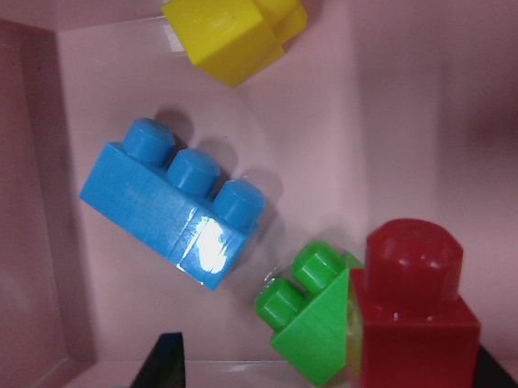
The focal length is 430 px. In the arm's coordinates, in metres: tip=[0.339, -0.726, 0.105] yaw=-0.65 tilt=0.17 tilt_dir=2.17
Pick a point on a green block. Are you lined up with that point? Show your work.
Green block: pixel (306, 320)
Going straight down, the gripper lands at: (324, 286)
Offset right in the image ~ -0.010 m
Offset up in the image ~ -0.020 m
Image right, in the arm's axes = (cos(yaw), sin(yaw)) = (cos(-0.65), sin(-0.65)) = (0.796, -0.605)
Image up, in the arm's axes = (-sin(yaw), cos(yaw)) = (0.605, 0.796)
Move = offset right * image right + offset up * image up = -0.010 * (0.796, -0.605) + (-0.020) * (0.605, 0.796) = (-0.020, -0.010) m
Target = tip + move = (0.339, -0.726) + (-0.020, -0.010) = (0.319, -0.736) m
Length of the move = sqrt((-0.020)**2 + (-0.010)**2) = 0.022 m
Lined up (within 0.02 m)? 0.022 >= 0.02, so no
